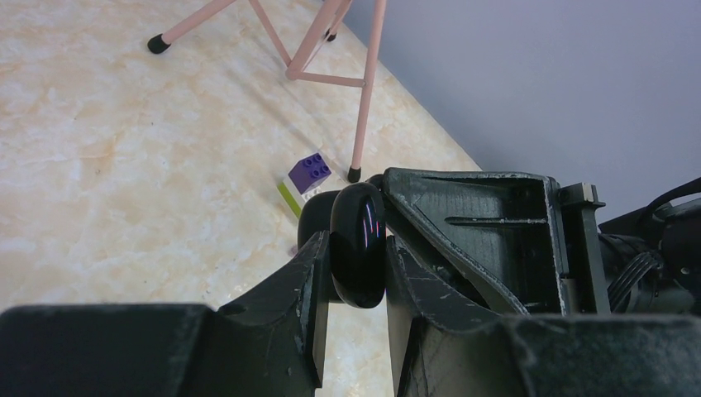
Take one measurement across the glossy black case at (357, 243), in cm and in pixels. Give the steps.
Actual size ≈ 5.0 cm
Endpoints: (357, 183), (357, 307)
Apparent size = 307 - 183 = 124 px
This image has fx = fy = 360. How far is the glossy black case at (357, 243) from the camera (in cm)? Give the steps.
Distance from the camera = focal length × actual size / apparent size = 360 × 5.0 / 124 = 14.5 cm
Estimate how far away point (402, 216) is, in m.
0.171
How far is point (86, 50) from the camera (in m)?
0.428
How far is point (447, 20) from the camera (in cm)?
68.6
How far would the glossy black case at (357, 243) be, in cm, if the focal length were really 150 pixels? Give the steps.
Distance from the camera = focal length × actual size / apparent size = 150 × 5.0 / 124 = 6.0 cm
